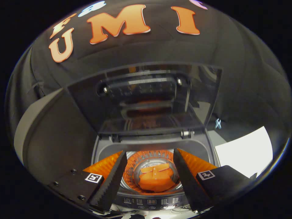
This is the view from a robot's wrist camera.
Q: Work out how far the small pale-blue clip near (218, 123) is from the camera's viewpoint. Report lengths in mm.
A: Estimated at 1015 mm.
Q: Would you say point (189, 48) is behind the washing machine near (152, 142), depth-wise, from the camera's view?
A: yep
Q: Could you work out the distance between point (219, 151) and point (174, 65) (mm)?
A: Roughly 456 mm.
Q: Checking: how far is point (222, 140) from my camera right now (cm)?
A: Roughly 93 cm from the viewpoint.
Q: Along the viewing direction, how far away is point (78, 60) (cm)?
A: Point (78, 60) sits about 47 cm away.
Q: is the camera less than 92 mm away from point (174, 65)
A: nope
